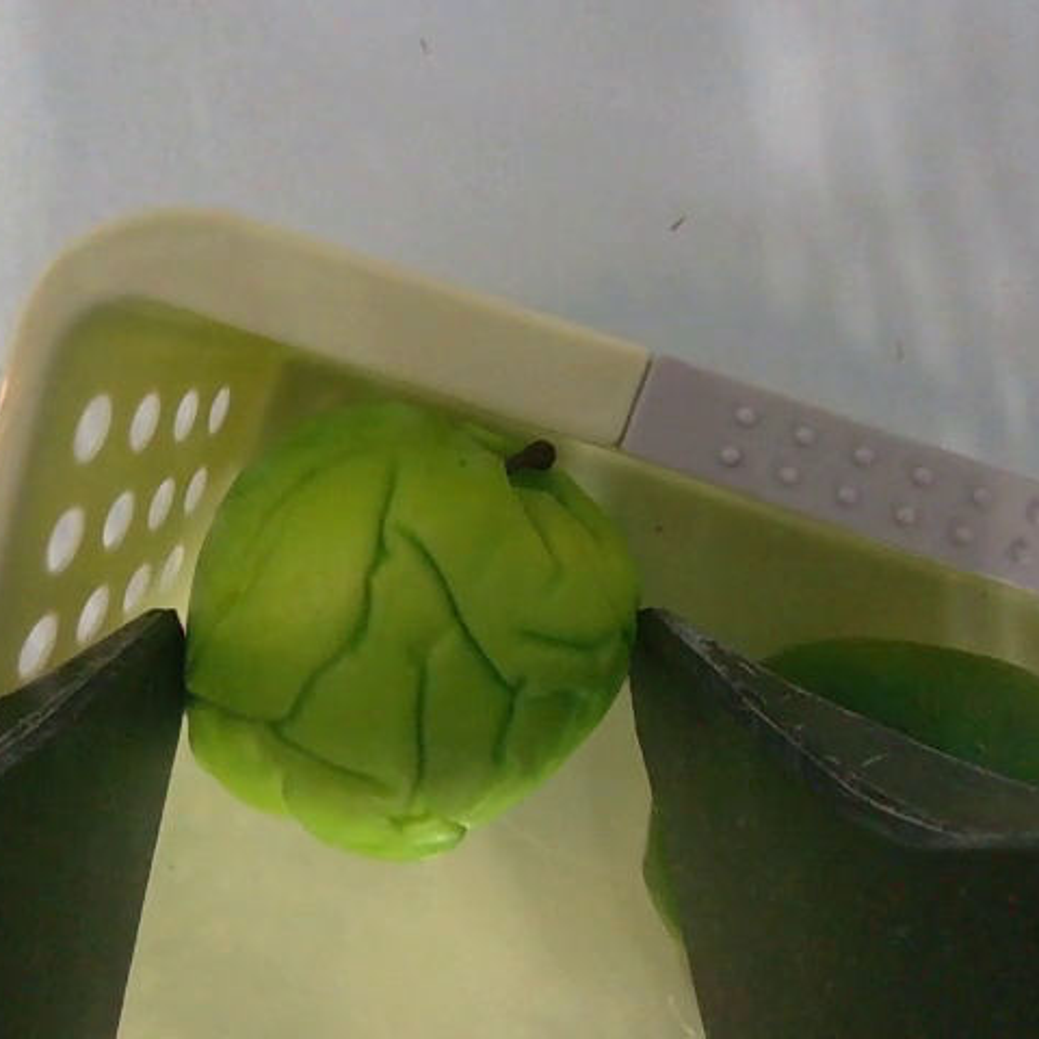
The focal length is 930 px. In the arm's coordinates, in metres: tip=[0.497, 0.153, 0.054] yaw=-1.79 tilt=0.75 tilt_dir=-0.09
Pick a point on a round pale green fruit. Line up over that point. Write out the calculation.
Round pale green fruit: at (412, 615)
Where the gripper would land: (406, 630)
Gap right in the picture ≈ 0.004 m
Gap up in the picture ≈ 0.008 m
Picture right, in the arm's axes = (cos(yaw), sin(yaw)) = (cos(-1.79), sin(-1.79)) = (-0.217, -0.976)
Picture up, in the arm's axes = (-sin(yaw), cos(yaw)) = (0.976, -0.217)
Move = gap right × picture right + gap up × picture up = 0.004 × (-0.217, -0.976) + 0.008 × (0.976, -0.217) = (0.007, -0.006) m
New position = tip + move = (0.497, 0.153) + (0.007, -0.006) = (0.504, 0.147) m
Length of the move = √(0.007² + (-0.006)²) = 0.009 m
Lined up before the move (within 0.02 m)? 0.009 < 0.02, so yes
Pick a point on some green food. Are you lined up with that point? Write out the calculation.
Green food: at (959, 702)
Where the gripper would land: (406, 630)
Gap right in the picture ≈ 0.085 m
Gap up in the picture ≈ -0.009 m
Picture right, in the arm's axes = (cos(yaw), sin(yaw)) = (cos(-1.79), sin(-1.79)) = (-0.217, -0.976)
Picture up, in the arm's axes = (-sin(yaw), cos(yaw)) = (0.976, -0.217)
Move = gap right × picture right + gap up × picture up = 0.085 × (-0.217, -0.976) + (-0.009) × (0.976, -0.217) = (-0.027, -0.081) m
New position = tip + move = (0.497, 0.153) + (-0.027, -0.081) = (0.470, 0.072) m
Length of the move = √((-0.027)² + (-0.081)²) = 0.085 m
Lined up (within 0.02 m)? 0.085 ≥ 0.02, so no
